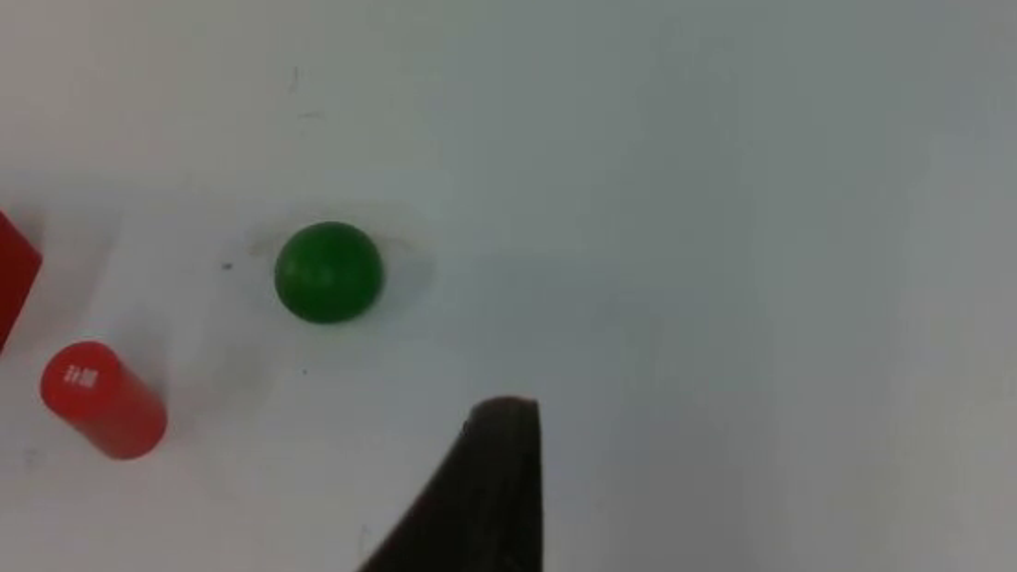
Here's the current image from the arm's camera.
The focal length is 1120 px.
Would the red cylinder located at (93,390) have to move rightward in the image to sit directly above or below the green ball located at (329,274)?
yes
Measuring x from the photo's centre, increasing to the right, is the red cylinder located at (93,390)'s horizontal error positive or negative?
negative
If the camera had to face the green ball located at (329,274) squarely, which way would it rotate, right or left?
left
